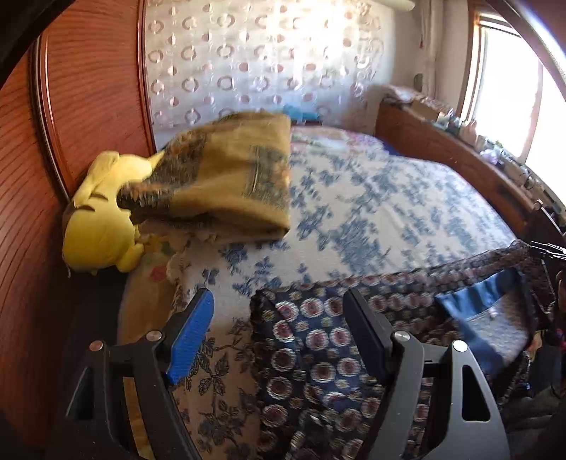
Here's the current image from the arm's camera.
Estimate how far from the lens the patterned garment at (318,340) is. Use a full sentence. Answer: Along the camera's viewing axis, the patterned garment at (318,340) is 0.13 meters out.
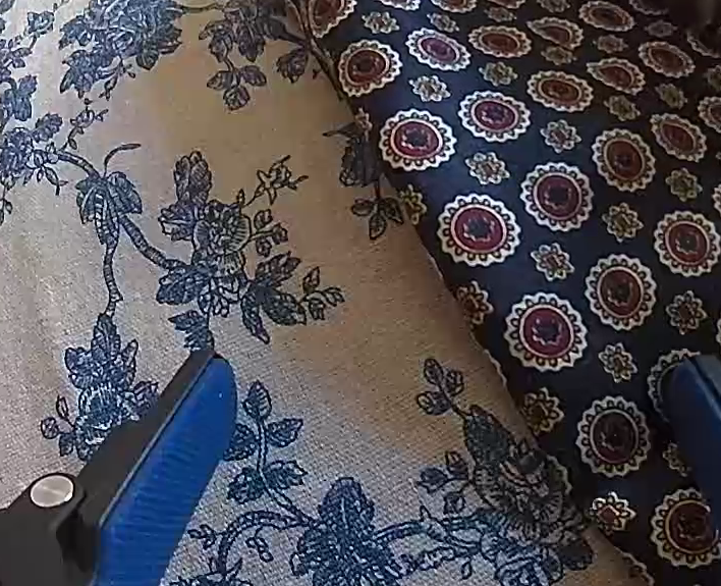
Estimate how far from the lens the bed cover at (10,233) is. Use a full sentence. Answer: Along the camera's viewing axis, the bed cover at (10,233) is 0.15 meters out.
